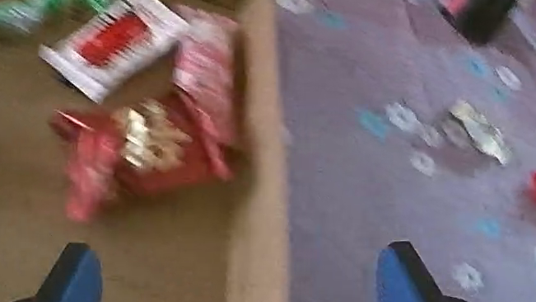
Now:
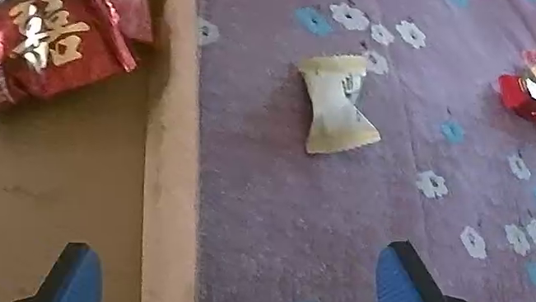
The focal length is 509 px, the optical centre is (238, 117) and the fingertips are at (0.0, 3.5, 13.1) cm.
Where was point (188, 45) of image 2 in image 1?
[271, 153]
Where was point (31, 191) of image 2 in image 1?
[131, 281]
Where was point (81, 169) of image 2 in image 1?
[173, 263]
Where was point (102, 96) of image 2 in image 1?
[191, 197]
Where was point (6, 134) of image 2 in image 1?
[106, 228]
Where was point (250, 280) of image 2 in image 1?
out of view
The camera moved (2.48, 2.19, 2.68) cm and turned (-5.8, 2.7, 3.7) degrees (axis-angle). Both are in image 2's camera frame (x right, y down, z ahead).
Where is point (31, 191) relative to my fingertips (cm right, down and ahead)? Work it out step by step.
Same point in image 1: (131, 281)
Lens distortion: too large to triangulate
Depth ≈ 16.8 cm
Right of the camera ≈ -7.3 cm
Down from the camera ≈ 2.6 cm
Offset = (right, down, depth) − fingertips = (-7.3, 2.6, 16.8) − (0.0, 3.5, 13.1) = (-7.3, -0.9, 3.7) cm
Between the fingers? no
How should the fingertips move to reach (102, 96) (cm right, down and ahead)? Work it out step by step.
Same point in image 1: (191, 197)
Lens distortion: small
Corrected for the turn = (191, 197) rotated by (5.8, -2.7, -3.7) degrees = (171, 149)
Disparity in x = 171 − 102 = 69 px
Pixels from centre = 171 − 238 = -67 px
Depth = (focal length × move right − pixels from centre × move ahead) / disparity = (509 × 2.48 − (-67) × 2.68) / 69 = (1262.32 − (-179.56)) / 69 = 1441.88 / 69 = 20.9 cm
Right of the camera = (x − centre x) × depth / focal length = (102 − 238) × 20.9 / 509 = -5.6 cm
Down from the camera = (y − centre y) × depth / focal length = (96 − 117) × 20.9 / 509 = -0.9 cm
Offset = (right, down, depth) − fingertips = (-5.6, -0.9, 20.9) − (0.0, 3.5, 13.1) = (-5.6, -4.4, 7.8) cm
Between the fingers? no
